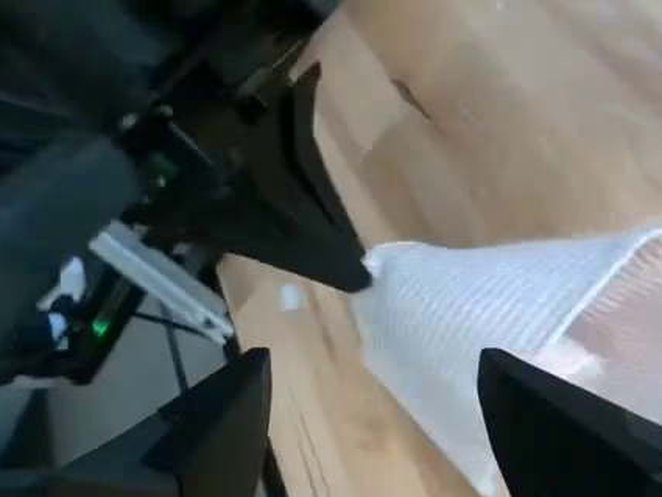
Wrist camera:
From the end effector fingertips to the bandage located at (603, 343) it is eleven centimetres.
